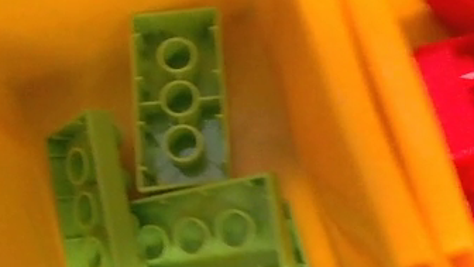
Q1. The lime green lego located at (178, 74) — how wide is it in reality (centimetres)?
A1. 3.1cm

Q2. From the camera, how far is the lime green lego located at (178, 74) (centimetres)?
A2. 19.0cm

Q3. How long does the lime green lego located at (178, 74) measure from end to end (centimetres)?
A3. 6.2cm

